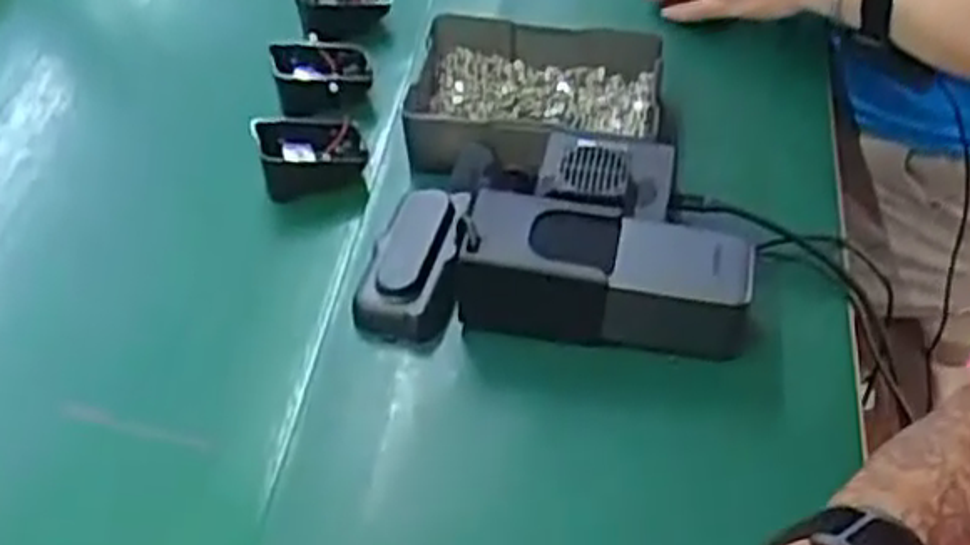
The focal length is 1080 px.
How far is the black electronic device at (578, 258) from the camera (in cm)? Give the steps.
Opposite edges: (372, 253), (754, 276)
True span ≈ 22.1 cm
Span in pixels = √((754 − 372)² + (276 − 253)²) = 383 px
Distance = focal length × true span / span in pixels = 1080 × 22.1 / 383 = 62.3 cm
